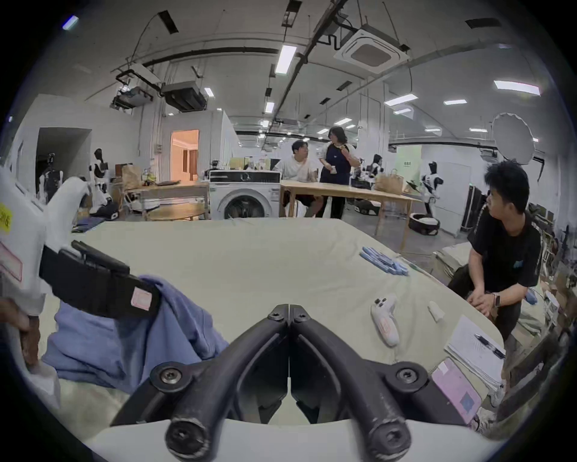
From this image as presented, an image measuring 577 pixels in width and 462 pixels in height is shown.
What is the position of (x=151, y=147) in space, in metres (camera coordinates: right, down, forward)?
(-4.570, -2.785, 4.060)

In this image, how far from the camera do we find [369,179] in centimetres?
386.6

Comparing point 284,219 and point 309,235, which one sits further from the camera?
point 284,219

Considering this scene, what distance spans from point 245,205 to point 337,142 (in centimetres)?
143.5

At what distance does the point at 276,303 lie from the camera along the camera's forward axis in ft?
1.184

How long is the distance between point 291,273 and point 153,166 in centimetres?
646.4

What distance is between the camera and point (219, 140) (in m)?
5.184

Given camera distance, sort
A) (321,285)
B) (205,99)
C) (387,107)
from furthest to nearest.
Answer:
(387,107) > (205,99) > (321,285)

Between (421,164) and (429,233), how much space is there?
74.08 inches

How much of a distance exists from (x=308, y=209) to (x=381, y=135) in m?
5.571

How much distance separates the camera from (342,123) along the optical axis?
21.138 feet

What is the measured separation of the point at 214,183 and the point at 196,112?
572.1cm

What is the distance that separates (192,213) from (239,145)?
6805mm

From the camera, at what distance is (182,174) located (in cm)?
556.0

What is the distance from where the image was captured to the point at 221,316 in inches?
11.97

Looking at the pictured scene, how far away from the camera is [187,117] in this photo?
4.522 metres

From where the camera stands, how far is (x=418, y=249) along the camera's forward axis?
2.096 metres

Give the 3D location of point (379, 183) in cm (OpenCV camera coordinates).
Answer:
(121.9, -64.4, 204.1)

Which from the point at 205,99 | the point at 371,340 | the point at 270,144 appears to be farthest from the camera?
the point at 270,144

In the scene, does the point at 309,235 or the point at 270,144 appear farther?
the point at 270,144

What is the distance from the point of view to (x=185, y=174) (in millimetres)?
5603

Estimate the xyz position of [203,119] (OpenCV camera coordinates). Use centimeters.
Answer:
(-301.8, -393.4, 471.0)

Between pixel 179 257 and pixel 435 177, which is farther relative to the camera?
pixel 435 177
